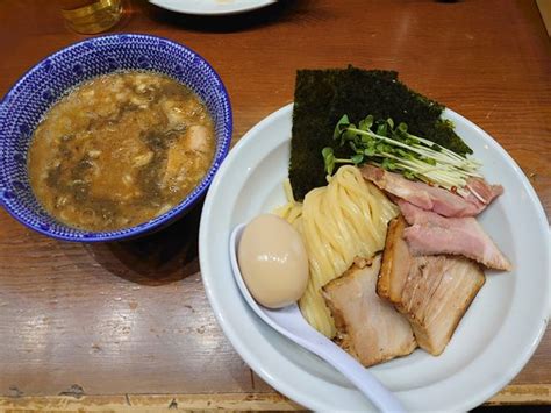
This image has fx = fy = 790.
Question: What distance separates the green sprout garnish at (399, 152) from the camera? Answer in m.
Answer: about 0.528 m

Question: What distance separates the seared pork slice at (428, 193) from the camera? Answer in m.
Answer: about 0.511 m

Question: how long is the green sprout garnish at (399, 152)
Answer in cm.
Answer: about 10.1 cm

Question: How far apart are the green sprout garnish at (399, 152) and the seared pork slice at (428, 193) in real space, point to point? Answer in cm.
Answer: about 3.6 cm

